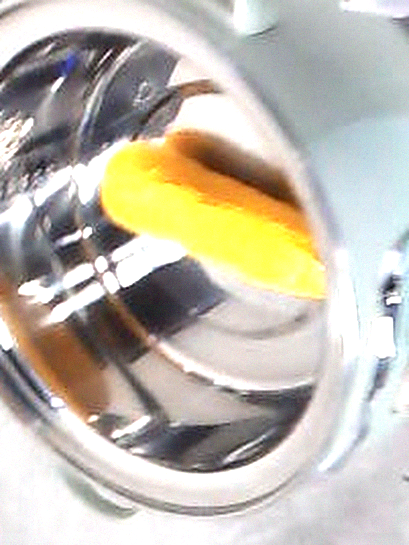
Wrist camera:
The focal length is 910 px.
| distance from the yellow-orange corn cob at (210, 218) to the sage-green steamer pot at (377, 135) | 9.5 cm |
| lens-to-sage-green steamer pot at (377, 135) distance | 34.7 cm |
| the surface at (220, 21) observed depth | 33.0 cm |
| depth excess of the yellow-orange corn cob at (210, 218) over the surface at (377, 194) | 7.6 cm |
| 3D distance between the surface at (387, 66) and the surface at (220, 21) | 7.8 cm |
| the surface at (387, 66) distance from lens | 37.0 cm |
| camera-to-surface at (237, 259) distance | 41.2 cm |
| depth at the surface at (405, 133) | 36.0 cm |
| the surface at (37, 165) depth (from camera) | 46.6 cm |
